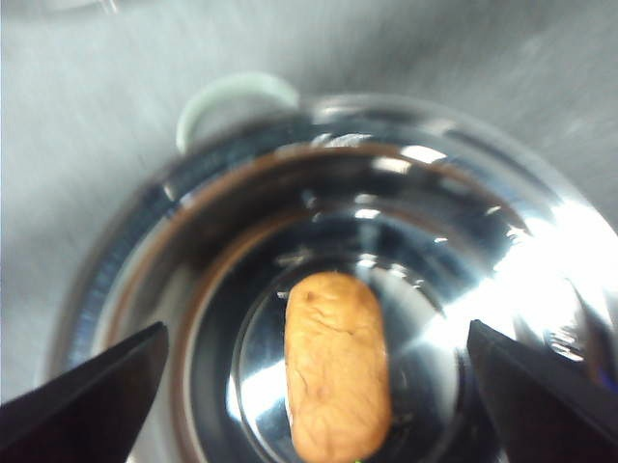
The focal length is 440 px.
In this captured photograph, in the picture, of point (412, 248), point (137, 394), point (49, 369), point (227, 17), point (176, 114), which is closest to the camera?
point (137, 394)

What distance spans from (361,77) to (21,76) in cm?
32.8

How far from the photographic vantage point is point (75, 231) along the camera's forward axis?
356 millimetres

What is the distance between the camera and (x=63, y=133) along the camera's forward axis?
1.285ft

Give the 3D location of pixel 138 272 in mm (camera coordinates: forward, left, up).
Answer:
(199, 81, -19)

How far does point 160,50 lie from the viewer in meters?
0.41

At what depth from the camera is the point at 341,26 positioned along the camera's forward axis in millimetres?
390

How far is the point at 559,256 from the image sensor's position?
0.581 ft

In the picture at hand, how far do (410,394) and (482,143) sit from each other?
0.481 feet

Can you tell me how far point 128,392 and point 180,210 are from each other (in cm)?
12.1

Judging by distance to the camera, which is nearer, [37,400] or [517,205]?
[37,400]

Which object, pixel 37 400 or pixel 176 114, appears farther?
pixel 176 114

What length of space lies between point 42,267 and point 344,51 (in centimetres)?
30.7

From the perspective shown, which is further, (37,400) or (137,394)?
(137,394)

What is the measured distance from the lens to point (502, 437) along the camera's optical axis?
9.7 cm

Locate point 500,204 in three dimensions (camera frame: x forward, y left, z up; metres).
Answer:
(0.187, -0.078, 0.011)

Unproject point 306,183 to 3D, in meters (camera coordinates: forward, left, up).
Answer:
(0.223, 0.006, 0.024)

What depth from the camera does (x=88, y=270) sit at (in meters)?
0.19

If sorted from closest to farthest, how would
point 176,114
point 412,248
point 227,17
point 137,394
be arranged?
point 137,394 → point 412,248 → point 176,114 → point 227,17

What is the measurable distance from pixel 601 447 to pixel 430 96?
0.32m

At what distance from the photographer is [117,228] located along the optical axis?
196 mm

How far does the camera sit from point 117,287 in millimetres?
195

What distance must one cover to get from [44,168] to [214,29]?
196 millimetres
